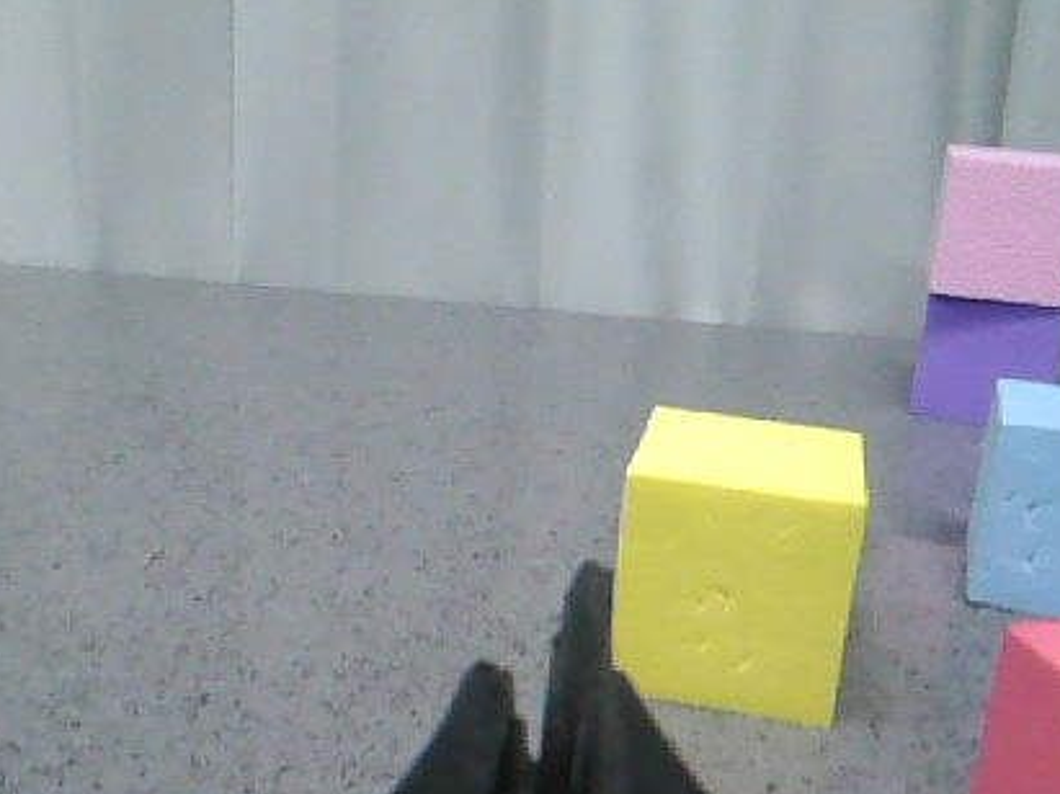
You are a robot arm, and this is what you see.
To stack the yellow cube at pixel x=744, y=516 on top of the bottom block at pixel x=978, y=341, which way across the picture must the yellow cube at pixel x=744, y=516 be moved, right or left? right
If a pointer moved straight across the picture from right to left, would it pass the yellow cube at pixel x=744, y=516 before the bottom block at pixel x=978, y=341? no
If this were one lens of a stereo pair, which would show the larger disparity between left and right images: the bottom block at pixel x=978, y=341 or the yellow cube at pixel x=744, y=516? the yellow cube
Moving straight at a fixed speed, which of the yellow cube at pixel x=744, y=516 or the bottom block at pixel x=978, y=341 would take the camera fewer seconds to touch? the yellow cube
